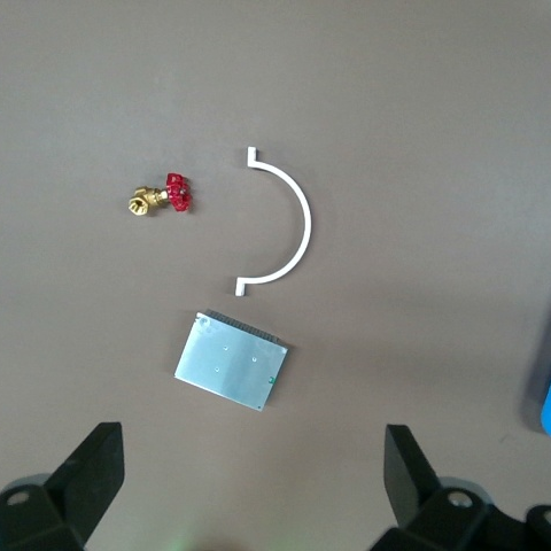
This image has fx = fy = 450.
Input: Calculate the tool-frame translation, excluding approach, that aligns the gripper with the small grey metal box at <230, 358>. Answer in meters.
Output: left: 0.060 meters; down: 0.081 meters
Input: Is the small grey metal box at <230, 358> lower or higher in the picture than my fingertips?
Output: higher
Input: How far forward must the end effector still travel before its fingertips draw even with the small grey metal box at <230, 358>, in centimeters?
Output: 43.1 centimeters
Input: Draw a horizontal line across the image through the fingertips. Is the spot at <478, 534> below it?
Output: yes
